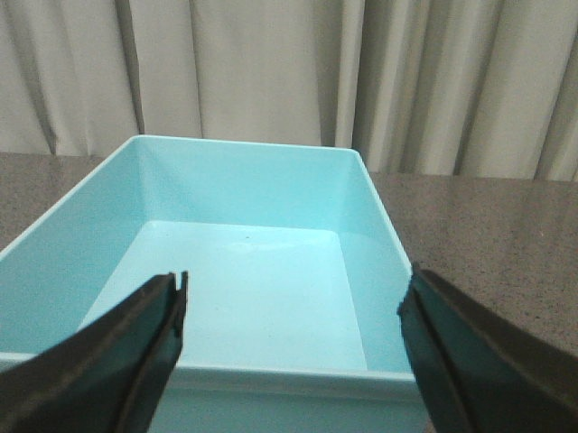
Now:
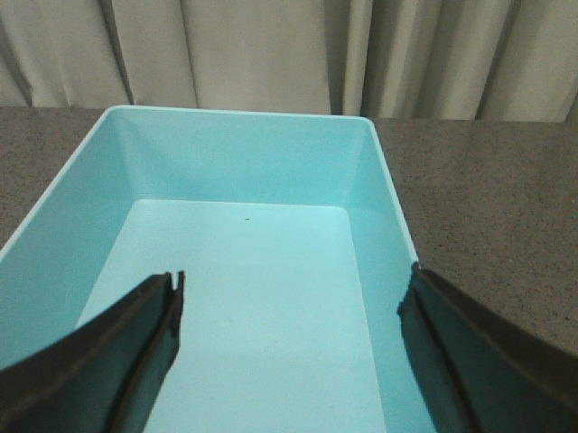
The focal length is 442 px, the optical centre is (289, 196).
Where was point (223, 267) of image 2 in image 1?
[224, 273]
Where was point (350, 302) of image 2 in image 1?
[340, 301]
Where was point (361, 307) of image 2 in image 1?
[350, 305]
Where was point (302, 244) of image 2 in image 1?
[296, 258]
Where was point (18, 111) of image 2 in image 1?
[43, 157]
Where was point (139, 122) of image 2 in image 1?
[157, 149]
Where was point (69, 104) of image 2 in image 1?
[89, 153]
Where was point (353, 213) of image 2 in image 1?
[343, 233]
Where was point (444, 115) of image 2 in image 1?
[425, 171]
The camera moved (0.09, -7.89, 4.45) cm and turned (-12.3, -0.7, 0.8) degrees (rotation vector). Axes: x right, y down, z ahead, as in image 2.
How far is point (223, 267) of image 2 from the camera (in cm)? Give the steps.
Match in image 1: (224, 273)
Lens distortion: small
Corrected for the turn = (224, 273) rotated by (12.3, 0.7, -0.8) degrees = (231, 178)
Disparity in y = 178 − 267 = -89 px
Pixels from centre = 178 − 196 = -18 px
Depth = (focal length × move down − pixels from centre × move ahead) ÷ disparity = (442 × (-7.89) − (-18) × 4.45) ÷ (-89) = (-3487.38 − (-80.1)) ÷ (-89) = -3407.28 ÷ (-89) = 38.3 cm
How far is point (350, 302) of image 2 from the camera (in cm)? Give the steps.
Match in image 1: (340, 301)
Lens distortion: small
Corrected for the turn = (340, 301) rotated by (12.3, 0.7, -0.8) degrees = (345, 204)
Disparity in y = 204 − 302 = -98 px
Pixels from centre = 204 − 196 = 8 px
Depth = (focal length × move down − pixels from centre × move ahead) ÷ disparity = (442 × (-7.89) − 8 × 4.45) ÷ (-98) = (-3487.38 − 35.6) ÷ (-98) = -3522.98 ÷ (-98) = 35.9 cm
